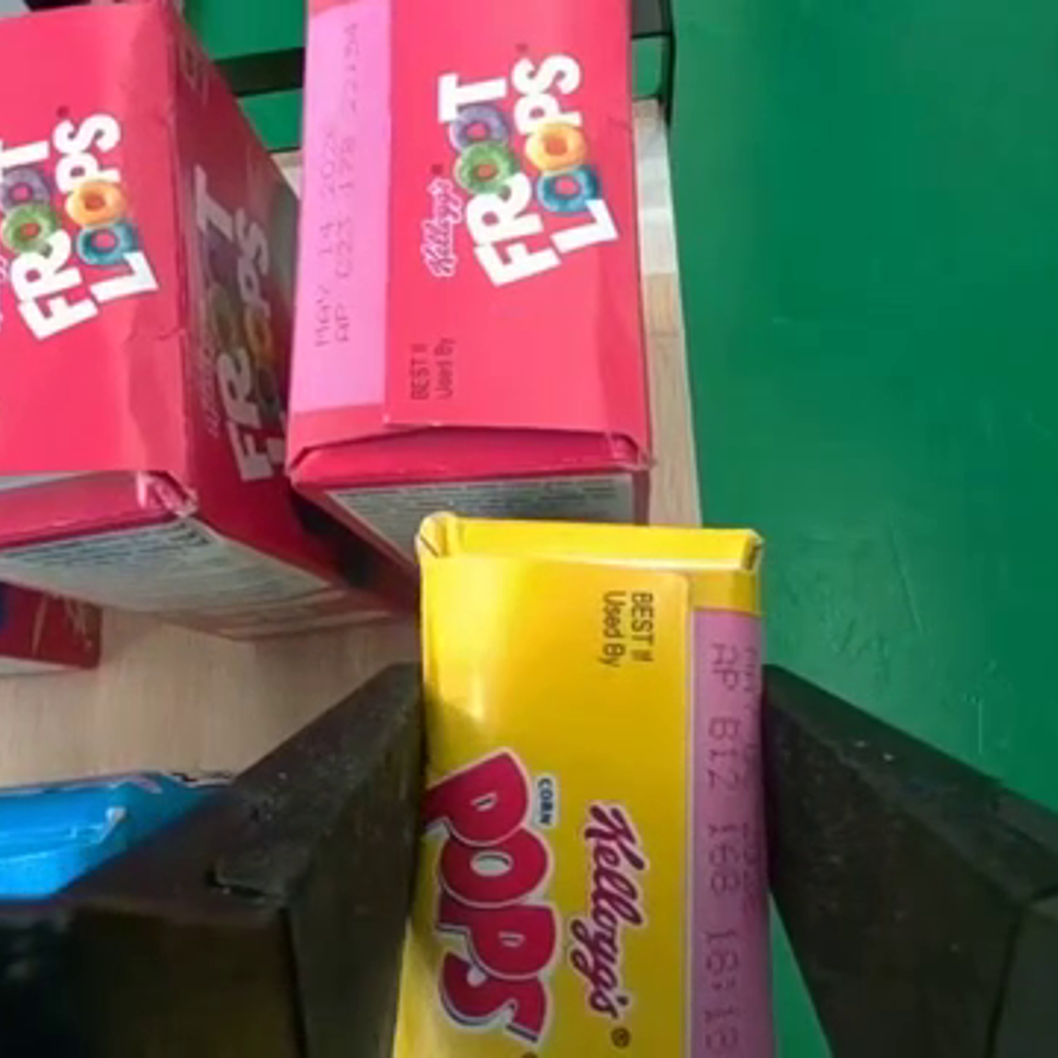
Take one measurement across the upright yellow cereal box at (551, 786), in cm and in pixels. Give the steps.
Actual size ≈ 3.3 cm
Endpoints: (427, 786), (762, 786)
Apparent size = 762 − 427 = 335 px
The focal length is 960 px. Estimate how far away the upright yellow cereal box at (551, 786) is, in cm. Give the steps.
Depth = focal length × actual size ÷ apparent size = 960 × 3.3 ÷ 335 = 9.5 cm
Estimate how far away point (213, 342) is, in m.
0.125
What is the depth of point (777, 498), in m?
0.367
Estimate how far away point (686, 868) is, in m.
0.091
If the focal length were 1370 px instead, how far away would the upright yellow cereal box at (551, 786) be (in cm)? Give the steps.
Depth = focal length × actual size ÷ apparent size = 1370 × 3.3 ÷ 335 = 13.5 cm
